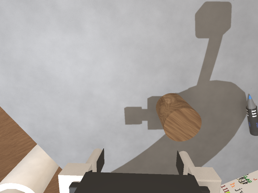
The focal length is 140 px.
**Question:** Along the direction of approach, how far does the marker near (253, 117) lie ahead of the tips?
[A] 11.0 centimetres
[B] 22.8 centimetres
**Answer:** A

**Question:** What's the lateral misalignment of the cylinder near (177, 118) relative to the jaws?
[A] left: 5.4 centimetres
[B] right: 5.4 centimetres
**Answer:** B

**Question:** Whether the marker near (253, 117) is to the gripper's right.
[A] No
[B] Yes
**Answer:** B

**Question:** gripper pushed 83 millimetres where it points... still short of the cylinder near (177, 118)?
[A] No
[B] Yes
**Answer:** A

